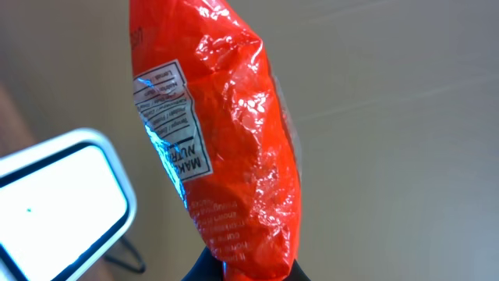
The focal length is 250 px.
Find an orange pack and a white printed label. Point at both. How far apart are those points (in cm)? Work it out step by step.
Orange pack: pixel (210, 105), depth ≈ 6.1 cm
White printed label: pixel (164, 100), depth ≈ 6.3 cm
Difference in the image plane ≈ 1.2 cm
Depth difference = 6.3 - 6.1 = 0.2 cm
Distance = sqrt(difference in the image plane^2 + depth difference^2) = sqrt(1.2^2 + 0.2^2) = 1.2 cm
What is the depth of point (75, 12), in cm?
22.4
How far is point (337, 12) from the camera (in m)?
0.247
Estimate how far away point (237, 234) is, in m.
0.058
